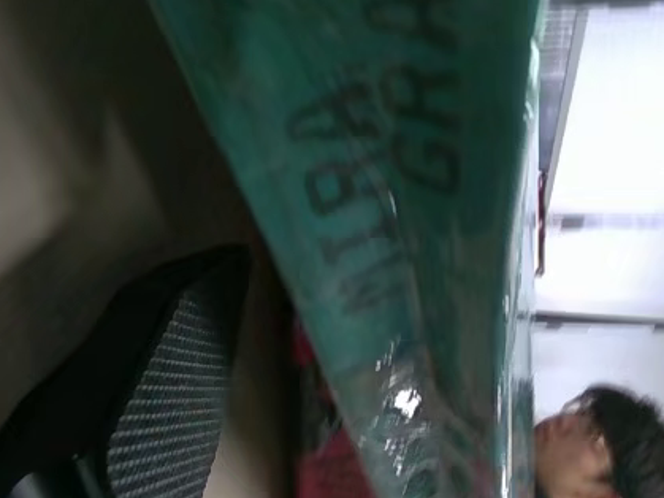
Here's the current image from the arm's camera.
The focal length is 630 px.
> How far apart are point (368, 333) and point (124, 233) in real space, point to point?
Best guess: 37 millimetres.
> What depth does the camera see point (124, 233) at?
I'd say 90 millimetres.
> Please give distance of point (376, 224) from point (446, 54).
Around 21 millimetres, point to point.
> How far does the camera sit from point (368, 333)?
82 millimetres, roughly.
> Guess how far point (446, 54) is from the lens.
Around 57 millimetres.
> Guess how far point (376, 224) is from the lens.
Looks like 71 millimetres.
